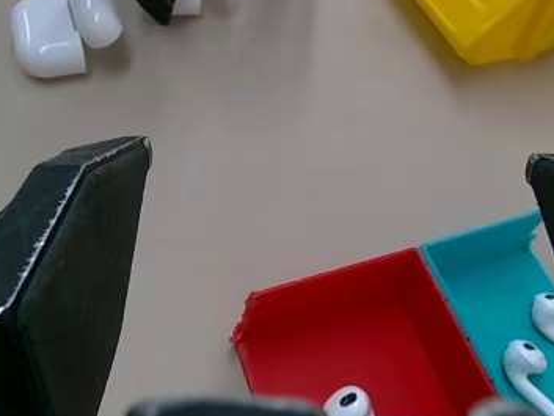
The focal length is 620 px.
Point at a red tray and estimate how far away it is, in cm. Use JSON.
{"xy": [371, 325], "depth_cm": 24.5}
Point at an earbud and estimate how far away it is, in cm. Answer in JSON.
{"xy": [523, 360], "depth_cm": 23.6}
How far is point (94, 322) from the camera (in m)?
0.07
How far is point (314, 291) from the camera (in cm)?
23.4
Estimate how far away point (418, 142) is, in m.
0.32
